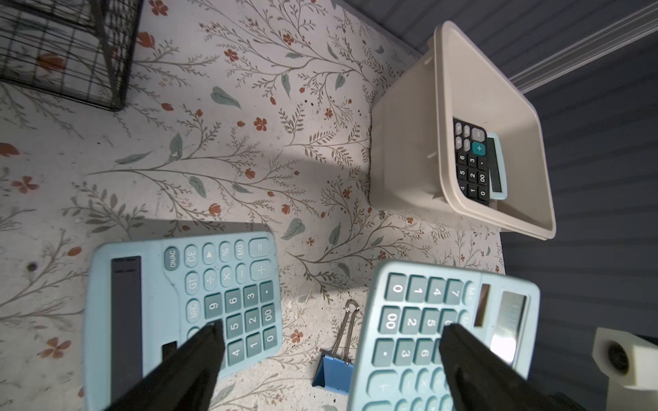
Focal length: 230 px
In three-dimensional space, how far apart are the point at <532, 373> and the point at <388, 310>? (in cm) about 70.0cm
What distance separates the point at <532, 373> from the camera? (in cm) about 56.3cm
Depth estimate for the point at <80, 153>, please. (in cm) about 18.9cm
Please give distance of the point at <80, 153> from the point at <85, 187>. (in cm) about 2.7cm
The point at <118, 324> is less than 33cm from camera, true? Reply YES or NO. YES
How far back is the point at <85, 187> relative to the point at <388, 310>, as seen by the camera? (in cm) about 4.0cm
If you measured straight from the point at <118, 324> to the point at <212, 314> with a ruler, what would you get? (in cm) about 6.3cm
Where along the depth axis is the point at <373, 254>, counting from the camera? (in cm) about 34.0cm
